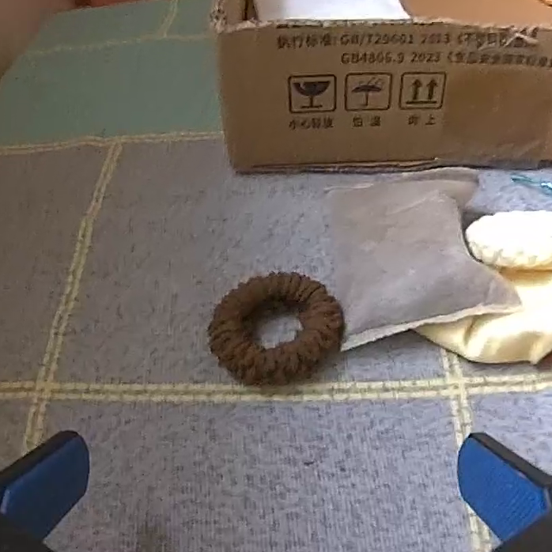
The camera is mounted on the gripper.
Is the brown scrunchie more than 30 mm wide, edge to edge? (Y/N)

Y

Need depth of the cardboard box from the camera. Give it in millimetres. Number only.

233

The cardboard box @ column 493, row 76 to the brown scrunchie @ column 290, row 361, how far in millimetres? Number only.

155

